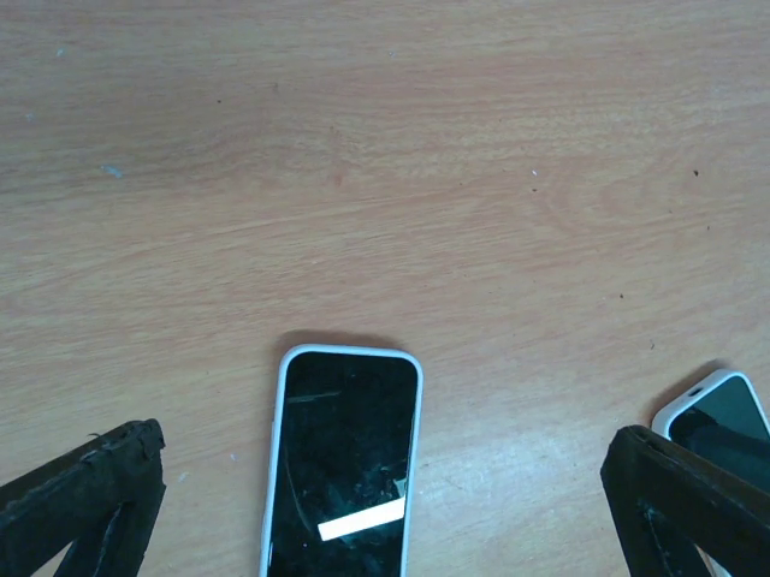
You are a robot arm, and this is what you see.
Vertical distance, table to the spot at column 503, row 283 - 0.000 meters
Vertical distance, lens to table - 0.249 meters
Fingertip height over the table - 0.157 meters
